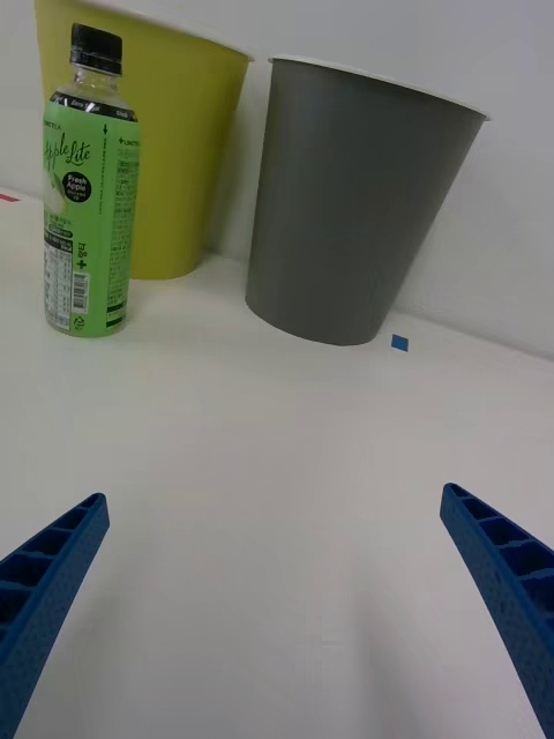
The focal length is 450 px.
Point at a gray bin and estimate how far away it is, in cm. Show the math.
Location: (346, 186)
Edge pixels: (303, 336), (383, 80)
Span in pixels = sqrt((383 - 303)^2 + (336 - 80)^2) = 268 px
Real span: about 22.5 cm
Depth = focal length * real span / span in pixels = 450 * 22.5 / 268 = 37.8 cm
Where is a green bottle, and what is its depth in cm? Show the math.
Location: (91, 147)
Edge pixels: (88, 335), (93, 29)
Span in pixels = sqrt((93 - 88)^2 + (335 - 29)^2) = 306 px
Real span: about 20.2 cm
Depth = focal length * real span / span in pixels = 450 * 20.2 / 306 = 29.7 cm
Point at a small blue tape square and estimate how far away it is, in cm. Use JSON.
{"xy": [397, 342], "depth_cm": 51.2}
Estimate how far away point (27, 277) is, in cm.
42.8
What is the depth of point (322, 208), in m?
0.392
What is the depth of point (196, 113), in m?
0.412
